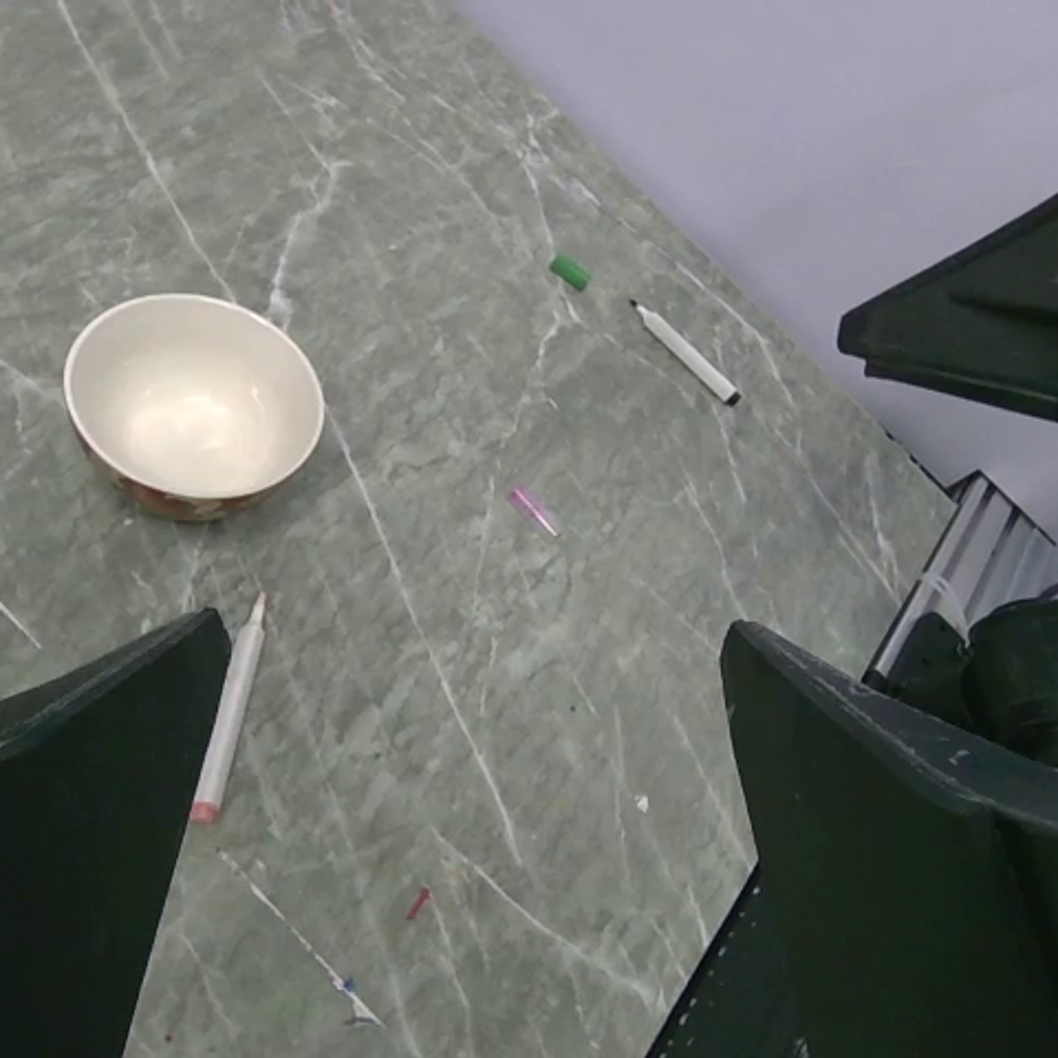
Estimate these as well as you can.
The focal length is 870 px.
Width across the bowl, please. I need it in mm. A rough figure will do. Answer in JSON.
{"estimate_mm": 112}

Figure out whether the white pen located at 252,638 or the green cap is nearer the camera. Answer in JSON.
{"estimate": "white pen"}

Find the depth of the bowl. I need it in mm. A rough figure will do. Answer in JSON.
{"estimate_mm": 446}

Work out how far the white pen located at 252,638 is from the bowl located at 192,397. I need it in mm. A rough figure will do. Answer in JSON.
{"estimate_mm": 131}

